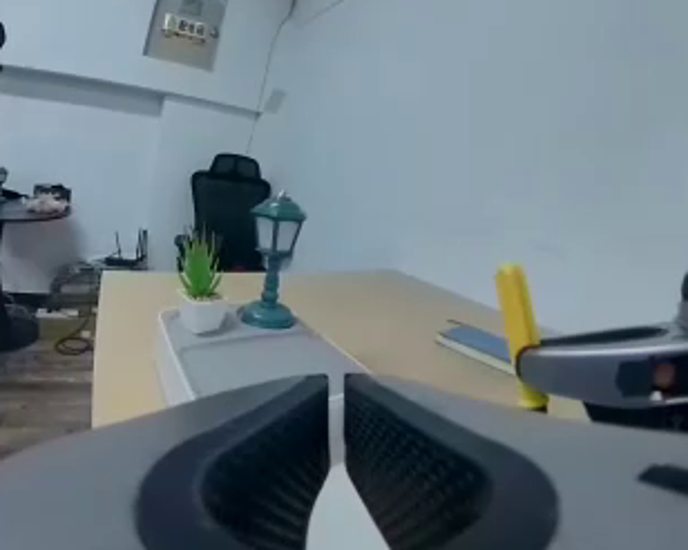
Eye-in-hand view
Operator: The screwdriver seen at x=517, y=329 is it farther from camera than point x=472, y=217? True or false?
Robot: false
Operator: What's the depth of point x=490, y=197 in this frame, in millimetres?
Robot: around 1028 mm
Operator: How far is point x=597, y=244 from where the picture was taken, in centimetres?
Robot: around 79.3 cm
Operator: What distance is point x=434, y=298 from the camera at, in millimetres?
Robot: around 1060 mm
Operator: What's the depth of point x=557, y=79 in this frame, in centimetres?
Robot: around 79.2 cm
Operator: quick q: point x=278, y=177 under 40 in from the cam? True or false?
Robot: false
